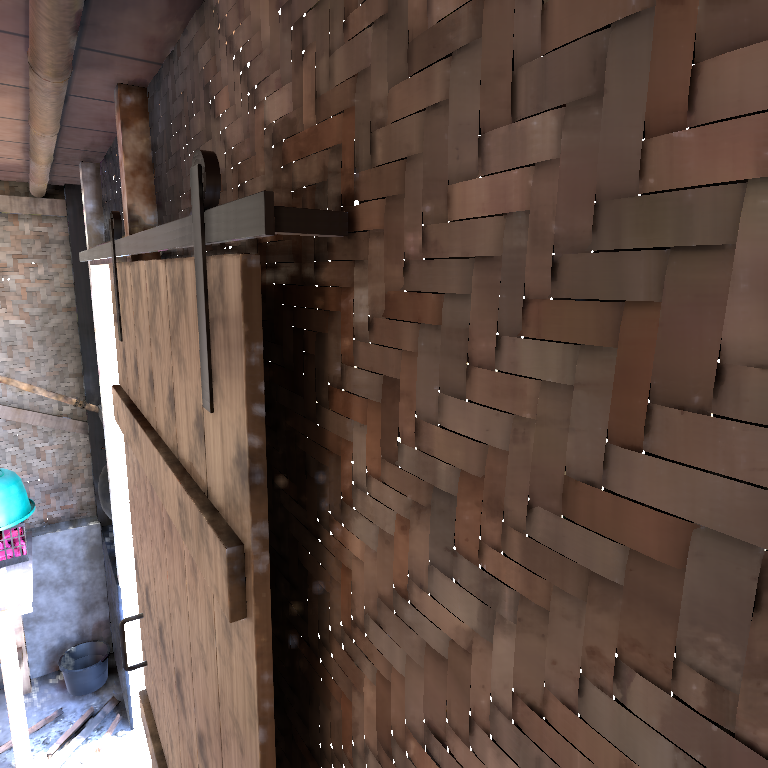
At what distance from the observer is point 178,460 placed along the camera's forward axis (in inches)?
29.10

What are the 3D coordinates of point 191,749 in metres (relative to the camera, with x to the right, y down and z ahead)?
(-0.317, 0.602, 0.887)

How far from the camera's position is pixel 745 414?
0.217 m

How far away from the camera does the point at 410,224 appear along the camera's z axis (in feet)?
1.295

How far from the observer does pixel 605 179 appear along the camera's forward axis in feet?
0.851

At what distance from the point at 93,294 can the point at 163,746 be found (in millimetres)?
1461

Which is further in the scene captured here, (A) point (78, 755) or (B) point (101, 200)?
(A) point (78, 755)

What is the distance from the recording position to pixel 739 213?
213 mm

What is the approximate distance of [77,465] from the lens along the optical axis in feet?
8.601

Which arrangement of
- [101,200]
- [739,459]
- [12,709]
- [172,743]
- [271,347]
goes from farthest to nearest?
1. [12,709]
2. [101,200]
3. [172,743]
4. [271,347]
5. [739,459]

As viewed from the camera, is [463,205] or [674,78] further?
[463,205]

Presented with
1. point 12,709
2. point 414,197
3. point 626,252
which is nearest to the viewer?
point 626,252

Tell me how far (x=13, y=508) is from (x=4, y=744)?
0.978 meters

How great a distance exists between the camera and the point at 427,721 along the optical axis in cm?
43.9

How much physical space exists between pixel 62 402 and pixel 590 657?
2.773 meters

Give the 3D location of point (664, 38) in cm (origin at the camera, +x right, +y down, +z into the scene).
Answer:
(11.9, -14.7, 22.9)

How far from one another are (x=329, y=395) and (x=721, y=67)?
1.296 ft

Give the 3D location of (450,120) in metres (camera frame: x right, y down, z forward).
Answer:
(0.043, -0.170, 0.348)

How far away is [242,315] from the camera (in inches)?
17.96

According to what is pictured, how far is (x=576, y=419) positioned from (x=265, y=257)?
462 mm

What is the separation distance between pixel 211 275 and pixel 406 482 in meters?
0.277

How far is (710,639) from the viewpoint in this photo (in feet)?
0.782
